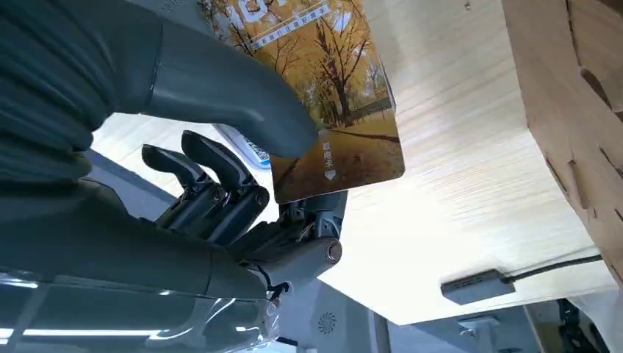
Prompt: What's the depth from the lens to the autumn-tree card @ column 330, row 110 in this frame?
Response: Looks like 12.8 cm.

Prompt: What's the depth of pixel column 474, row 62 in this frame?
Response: Looks like 17.0 cm.

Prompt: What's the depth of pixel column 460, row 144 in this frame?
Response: Looks like 21.8 cm.

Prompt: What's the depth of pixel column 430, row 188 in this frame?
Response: Looks like 25.6 cm.

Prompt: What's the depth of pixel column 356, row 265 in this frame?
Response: Looks like 36.0 cm.

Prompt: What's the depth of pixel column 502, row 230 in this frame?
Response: Looks like 30.6 cm.

